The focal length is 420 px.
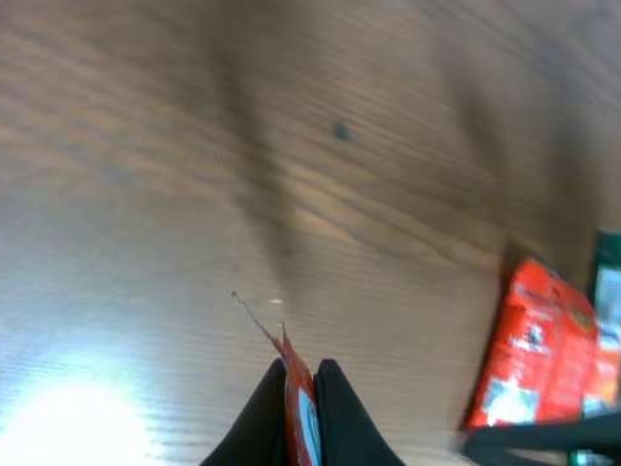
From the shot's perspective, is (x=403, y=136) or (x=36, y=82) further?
(x=403, y=136)

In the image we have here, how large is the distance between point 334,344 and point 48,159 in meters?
0.224

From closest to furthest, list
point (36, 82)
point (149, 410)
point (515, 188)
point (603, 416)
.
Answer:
point (603, 416) → point (36, 82) → point (149, 410) → point (515, 188)

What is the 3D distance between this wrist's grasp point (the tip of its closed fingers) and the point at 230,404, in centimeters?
21.4

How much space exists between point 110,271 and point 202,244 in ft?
0.186

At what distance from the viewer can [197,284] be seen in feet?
0.885

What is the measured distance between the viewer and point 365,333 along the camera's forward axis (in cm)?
32.7

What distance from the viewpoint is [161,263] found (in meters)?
0.260

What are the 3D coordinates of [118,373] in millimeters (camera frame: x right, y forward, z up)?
(-118, 253, -86)

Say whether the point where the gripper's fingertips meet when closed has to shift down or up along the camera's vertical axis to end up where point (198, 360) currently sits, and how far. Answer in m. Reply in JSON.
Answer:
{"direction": "down", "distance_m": 0.050}

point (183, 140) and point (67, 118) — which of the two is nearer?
point (67, 118)

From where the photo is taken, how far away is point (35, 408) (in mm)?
235

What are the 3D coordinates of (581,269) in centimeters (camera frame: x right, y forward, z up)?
(27.6, 43.3, -3.8)

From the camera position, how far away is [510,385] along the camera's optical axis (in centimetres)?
35.7

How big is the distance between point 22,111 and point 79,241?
7.7cm

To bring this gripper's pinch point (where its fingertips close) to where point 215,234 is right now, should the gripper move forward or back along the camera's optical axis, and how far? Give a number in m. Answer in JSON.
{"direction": "forward", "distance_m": 0.178}

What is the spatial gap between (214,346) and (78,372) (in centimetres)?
8.1

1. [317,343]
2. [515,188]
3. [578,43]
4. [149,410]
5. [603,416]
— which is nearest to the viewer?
[603,416]

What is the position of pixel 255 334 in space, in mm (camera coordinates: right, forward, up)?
(-38, 289, -70)

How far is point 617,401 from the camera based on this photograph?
1.386 ft

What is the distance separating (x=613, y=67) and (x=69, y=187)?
513 millimetres

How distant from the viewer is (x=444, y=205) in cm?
35.2

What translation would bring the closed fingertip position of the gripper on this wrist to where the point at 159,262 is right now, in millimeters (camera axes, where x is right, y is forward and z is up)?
(-91, 164, 16)

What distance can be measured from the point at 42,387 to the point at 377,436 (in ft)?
0.811

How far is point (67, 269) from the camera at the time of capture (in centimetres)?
23.8

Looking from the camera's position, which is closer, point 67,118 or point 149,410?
point 67,118

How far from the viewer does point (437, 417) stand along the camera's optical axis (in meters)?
0.364
